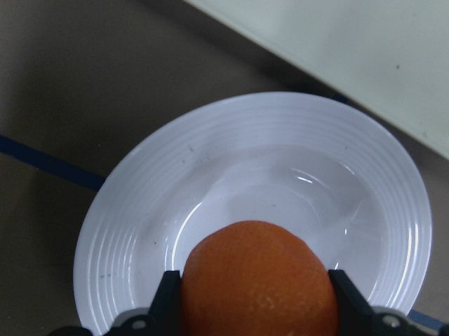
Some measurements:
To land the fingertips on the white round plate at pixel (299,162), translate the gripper 3 centimeters right, 6 centimeters up and 4 centimeters forward.
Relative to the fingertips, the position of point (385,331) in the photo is lower.
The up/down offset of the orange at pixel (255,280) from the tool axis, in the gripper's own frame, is 2 centimeters up.
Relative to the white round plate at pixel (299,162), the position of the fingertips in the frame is lower.
